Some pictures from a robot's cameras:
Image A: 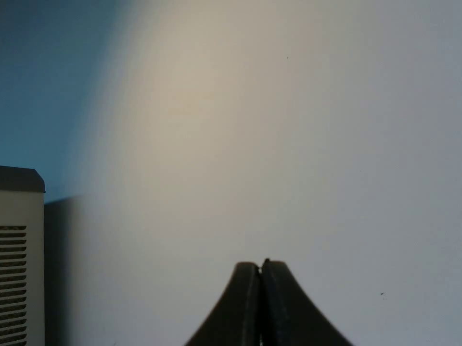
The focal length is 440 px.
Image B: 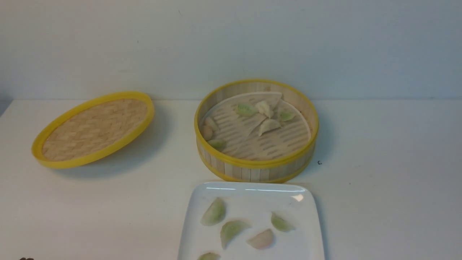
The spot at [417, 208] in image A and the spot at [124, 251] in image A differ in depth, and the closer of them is the spot at [417, 208] in image A.
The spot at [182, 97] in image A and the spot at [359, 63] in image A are 0.38 m apart.
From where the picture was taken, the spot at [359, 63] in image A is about 0.66 m away.
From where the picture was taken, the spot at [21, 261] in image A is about 1.09 m away.
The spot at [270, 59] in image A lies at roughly 0.77 m from the camera.
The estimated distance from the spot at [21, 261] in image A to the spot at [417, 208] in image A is 0.93 m.
